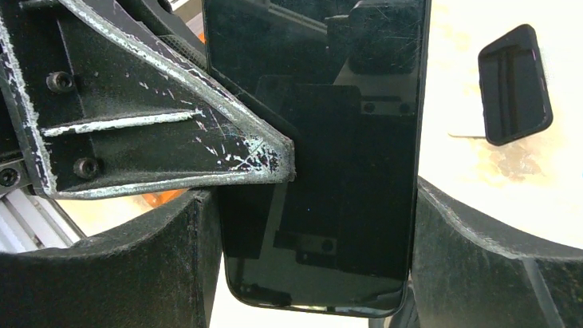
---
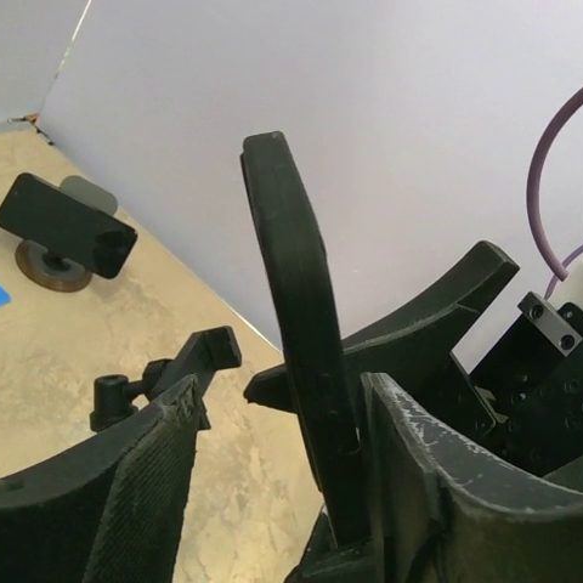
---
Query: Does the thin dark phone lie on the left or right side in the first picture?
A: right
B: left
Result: A
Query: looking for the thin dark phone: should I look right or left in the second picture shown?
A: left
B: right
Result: A
